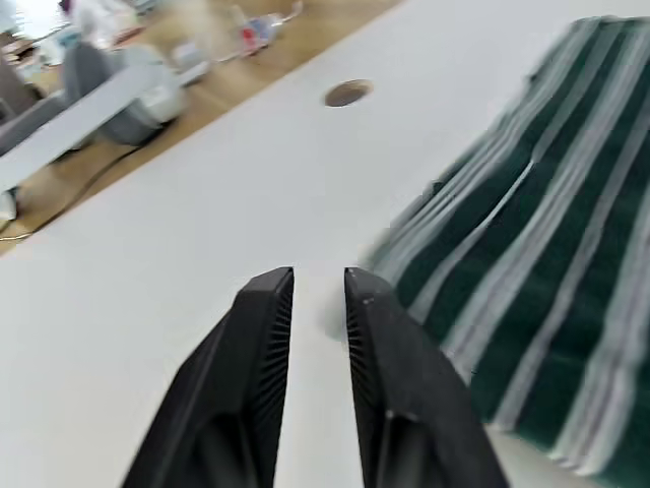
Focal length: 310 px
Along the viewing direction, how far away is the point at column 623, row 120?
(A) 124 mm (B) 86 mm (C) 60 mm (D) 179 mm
D
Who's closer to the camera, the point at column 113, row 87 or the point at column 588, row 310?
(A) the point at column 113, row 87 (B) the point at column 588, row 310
B
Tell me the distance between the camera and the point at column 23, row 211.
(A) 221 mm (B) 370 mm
B
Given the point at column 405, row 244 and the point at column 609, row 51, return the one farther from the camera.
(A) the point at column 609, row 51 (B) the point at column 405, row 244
A
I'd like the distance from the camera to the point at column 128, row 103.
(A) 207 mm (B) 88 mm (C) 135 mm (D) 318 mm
D
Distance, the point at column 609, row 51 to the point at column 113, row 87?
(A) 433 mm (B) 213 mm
A
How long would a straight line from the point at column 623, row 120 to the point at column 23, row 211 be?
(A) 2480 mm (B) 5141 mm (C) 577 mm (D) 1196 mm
C
